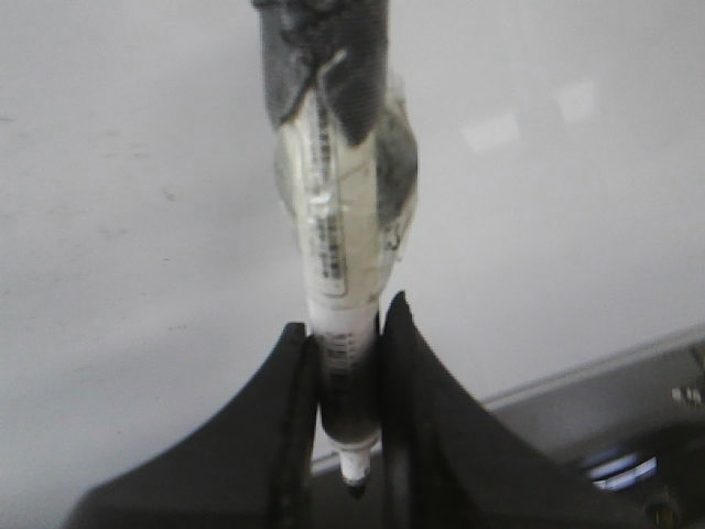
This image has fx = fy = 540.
[request] The spot at x=414, y=180 and the spot at x=47, y=235: which is further from the camera?
[reply] the spot at x=47, y=235
[request] Range to the spot at x=599, y=236?
[reply] 0.251 m
[request] What's the range from the camera to the spot at x=331, y=274?
[reply] 0.102 m
[request] Determine the distance from the spot at x=599, y=236 to the spot at x=47, y=235.
[reply] 0.227 m
[request] Tell me how far it is between the spot at x=451, y=439 and the spot at x=589, y=69.
[reply] 0.157 m
[request] Estimate the camera's range to the spot at x=589, y=69.
[reply] 0.188 m
[request] Depth to the spot at x=379, y=220, please.
[reply] 0.102 m
